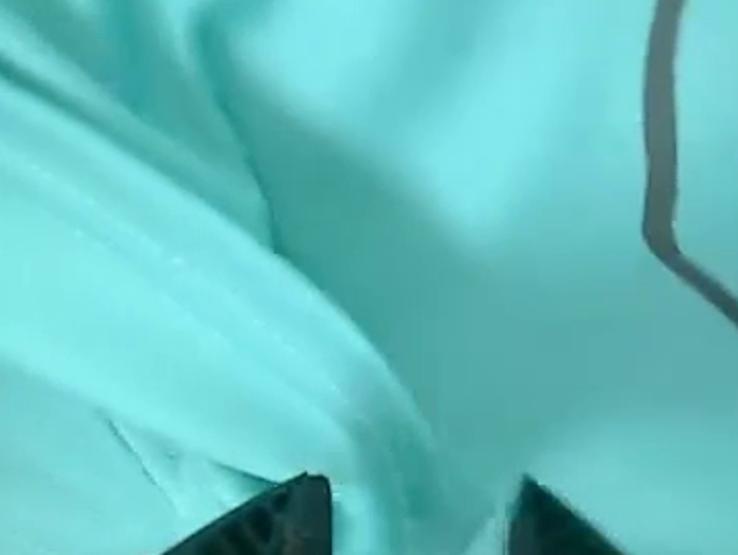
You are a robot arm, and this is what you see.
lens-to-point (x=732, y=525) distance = 150 mm
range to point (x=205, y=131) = 127 mm
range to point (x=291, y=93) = 125 mm
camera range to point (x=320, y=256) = 135 mm
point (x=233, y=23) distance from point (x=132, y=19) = 13 mm
